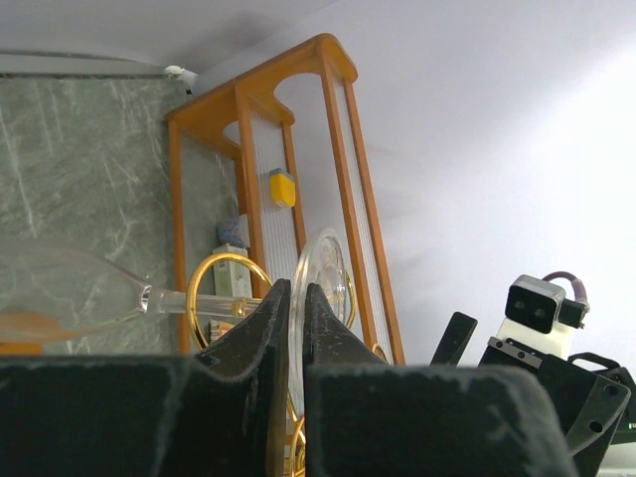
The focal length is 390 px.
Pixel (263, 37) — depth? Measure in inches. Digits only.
26.9
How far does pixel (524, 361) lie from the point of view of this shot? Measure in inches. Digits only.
13.7
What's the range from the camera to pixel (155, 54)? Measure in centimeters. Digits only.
62.0
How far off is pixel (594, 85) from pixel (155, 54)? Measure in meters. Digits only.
0.674
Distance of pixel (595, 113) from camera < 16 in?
No.
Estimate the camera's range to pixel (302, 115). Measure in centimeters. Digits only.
70.9
